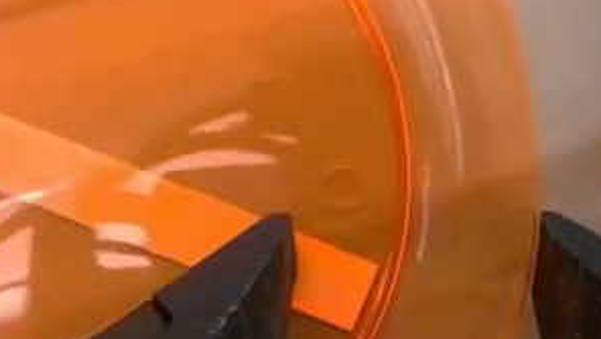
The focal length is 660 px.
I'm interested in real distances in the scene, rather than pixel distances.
The spot at pixel (76, 126) lies at a distance from the spot at pixel (177, 315) of about 0.05 metres.
The depth at the spot at pixel (266, 167) is 0.11 metres.
Relative to the camera, the spot at pixel (1, 281) sits at a depth of 0.11 metres.
The distance between the lens and the spot at pixel (76, 126) is 0.11 metres.
A string stretched from the spot at pixel (591, 92) to the spot at pixel (244, 7) would measure 0.06 metres.
Measured from the camera, the spot at pixel (569, 240) is 0.09 metres away.
